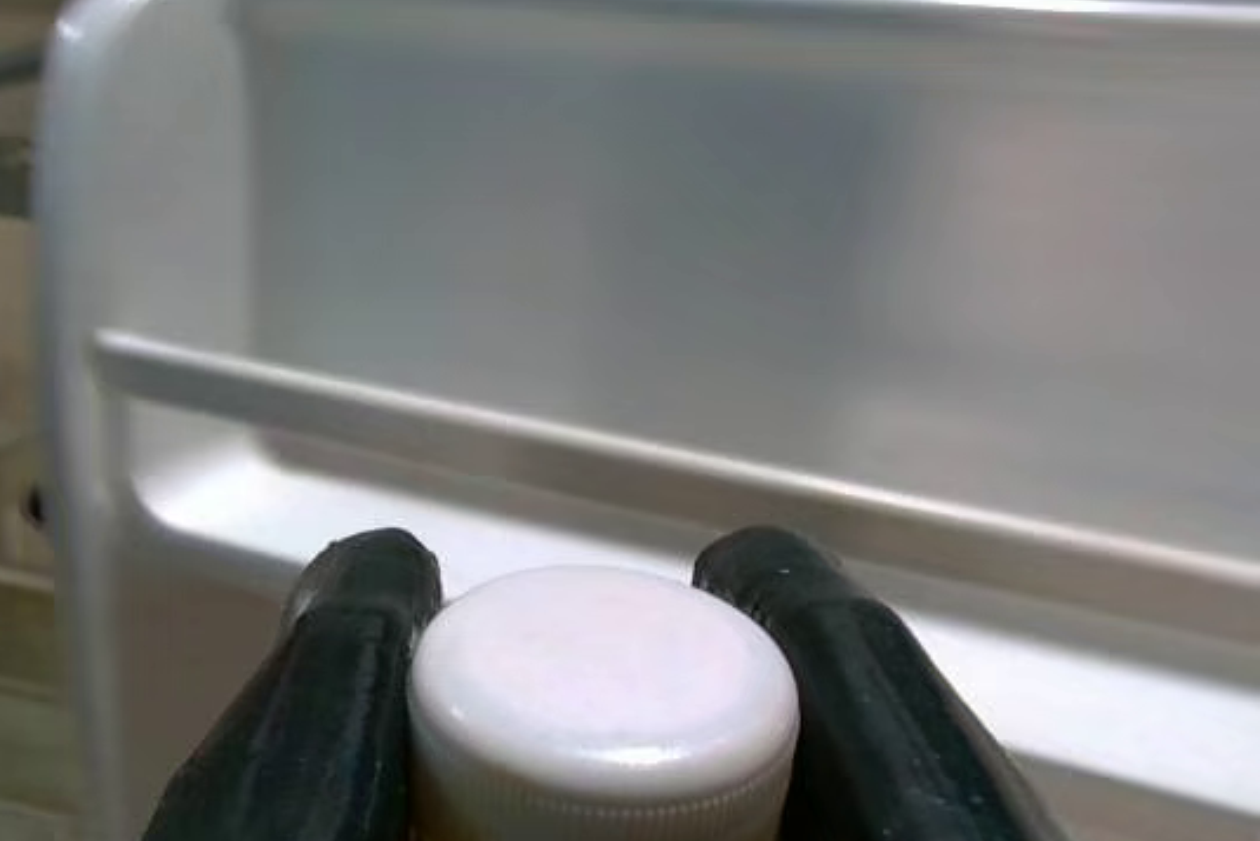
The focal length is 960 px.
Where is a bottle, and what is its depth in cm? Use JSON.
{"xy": [608, 714], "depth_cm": 6.5}
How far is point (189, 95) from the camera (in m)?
0.233
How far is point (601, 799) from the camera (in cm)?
6.0
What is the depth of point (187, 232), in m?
0.241
